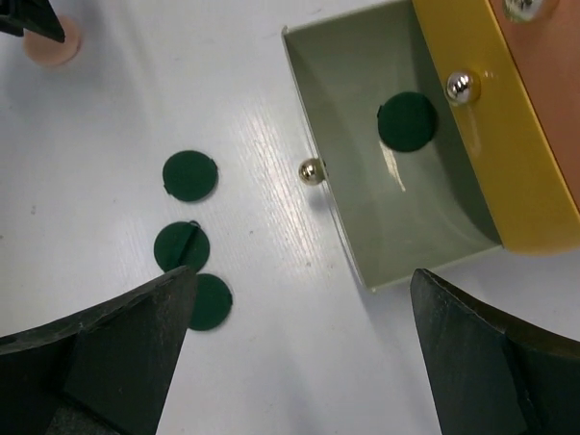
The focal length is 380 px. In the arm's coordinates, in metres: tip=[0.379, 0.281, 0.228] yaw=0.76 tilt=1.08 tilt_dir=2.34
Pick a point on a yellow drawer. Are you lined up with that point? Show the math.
Yellow drawer: at (537, 218)
Spot straight below the gripper: (312, 295)
Error right in the picture ≈ 0.131 m
Error up in the picture ≈ 0.039 m
Picture right, in the arm's axes = (cos(yaw), sin(yaw)) = (cos(0.76), sin(0.76)) = (0.725, 0.689)
Picture up, in the arm's axes = (-sin(yaw), cos(yaw)) = (-0.689, 0.725)
Move = error right · picture right + error up · picture up = 0.131 · (0.725, 0.689) + 0.039 · (-0.689, 0.725) = (0.068, 0.119) m
Target = tip + move = (0.379, 0.281) + (0.068, 0.119) = (0.447, 0.400) m
Distance to move = √(0.068² + 0.119²) = 0.137 m
Lined up (within 0.02 m)? 0.137 ≥ 0.02, so no
